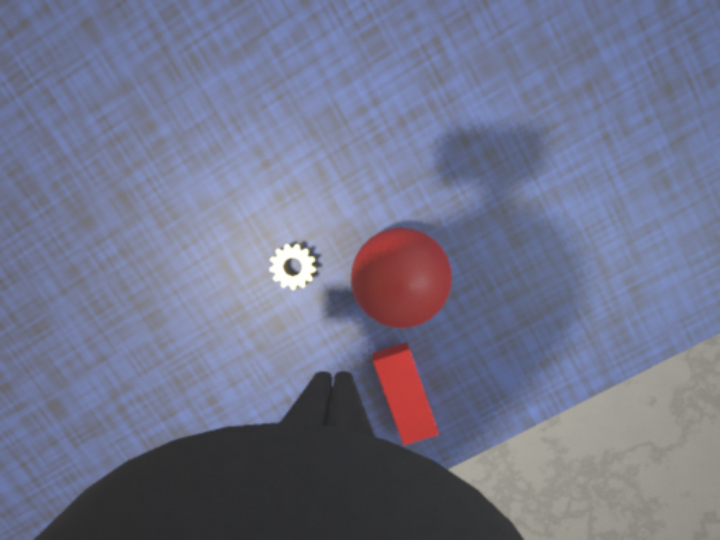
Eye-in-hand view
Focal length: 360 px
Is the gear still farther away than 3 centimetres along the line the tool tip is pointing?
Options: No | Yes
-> Yes
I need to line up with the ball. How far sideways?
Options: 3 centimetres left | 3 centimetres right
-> 3 centimetres right
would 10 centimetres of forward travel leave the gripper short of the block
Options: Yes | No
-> No
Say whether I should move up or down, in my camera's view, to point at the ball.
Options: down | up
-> up
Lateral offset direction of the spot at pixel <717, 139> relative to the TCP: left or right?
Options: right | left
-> right
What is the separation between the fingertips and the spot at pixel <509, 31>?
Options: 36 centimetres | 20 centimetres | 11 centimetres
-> 20 centimetres
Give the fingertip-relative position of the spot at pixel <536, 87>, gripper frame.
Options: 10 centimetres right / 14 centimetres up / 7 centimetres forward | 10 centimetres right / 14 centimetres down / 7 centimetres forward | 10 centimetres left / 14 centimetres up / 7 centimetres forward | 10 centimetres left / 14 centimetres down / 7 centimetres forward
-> 10 centimetres right / 14 centimetres up / 7 centimetres forward
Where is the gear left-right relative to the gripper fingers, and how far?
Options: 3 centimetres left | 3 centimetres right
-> 3 centimetres left
